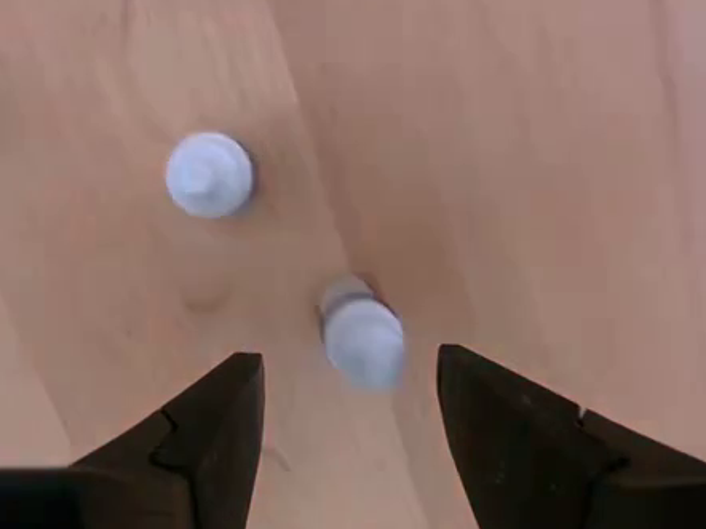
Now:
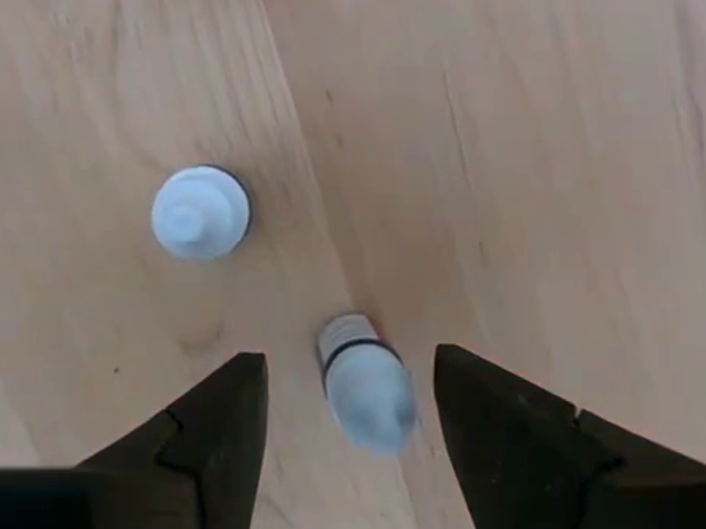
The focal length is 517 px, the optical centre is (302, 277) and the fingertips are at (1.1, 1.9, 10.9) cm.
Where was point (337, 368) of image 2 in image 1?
[335, 320]
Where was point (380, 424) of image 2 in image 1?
[375, 366]
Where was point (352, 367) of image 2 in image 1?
[349, 317]
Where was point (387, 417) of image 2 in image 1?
[381, 361]
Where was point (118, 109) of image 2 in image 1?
[131, 83]
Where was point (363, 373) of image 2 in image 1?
[360, 322]
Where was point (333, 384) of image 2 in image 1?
[330, 334]
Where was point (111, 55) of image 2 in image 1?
[123, 36]
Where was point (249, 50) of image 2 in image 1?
[251, 30]
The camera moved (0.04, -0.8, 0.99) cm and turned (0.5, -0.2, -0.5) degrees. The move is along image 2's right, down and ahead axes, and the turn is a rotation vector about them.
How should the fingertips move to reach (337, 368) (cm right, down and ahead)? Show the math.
Match in image 1: (335, 320)
Lens distortion: small
Without the rotation = (335, 320) rotated by (-0.5, 0.2, 0.5) degrees = (336, 325)
Parallax in y = 325 - 368 = -43 px
Pixels from centre = 325 - 277 = 48 px
Depth = (focal length × move down - pixels from centre × move ahead) / parallax = (517 × (-0.8) - 48 × 0.99) / (-43) = (-413.6 - 47.52) / (-43) = -461.12 / (-43) = 10.7 cm
Right of the camera = (x - centre x) × depth / focal length = (337 - 302) × 10.7 / 517 = 0.7 cm
Down from the camera = (y - centre y) × depth / focal length = (368 - 277) × 10.7 / 517 = 1.9 cm
Offset = (right, down, depth) - fingertips = (0.7, 1.9, 10.7) - (1.1, 1.9, 10.9) = (-0.4, 0.0, -0.2) cm
Between the fingers? yes
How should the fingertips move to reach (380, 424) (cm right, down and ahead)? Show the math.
Match in image 1: (375, 366)
Lens distortion: small
Without the rotation = (375, 366) rotated by (-0.5, 0.2, 0.5) degrees = (376, 371)
Parallax in y = 371 - 424 = -53 px
Pixels from centre = 371 - 277 = 94 px
Depth = (focal length × move down - pixels from centre × move ahead) / parallax = (517 × (-0.8) - 94 × 0.99) / (-53) = (-413.6 - 93.06) / (-53) = -506.66 / (-53) = 9.6 cm
Right of the camera = (x - centre x) × depth / focal length = (380 - 302) × 9.6 / 517 = 1.4 cm
Down from the camera = (y - centre y) × depth / focal length = (424 - 277) × 9.6 / 517 = 2.7 cm
Offset = (right, down, depth) - fingertips = (1.4, 2.7, 9.6) - (1.1, 1.9, 10.9) = (0.3, 0.8, -1.3) cm
Between the fingers? yes
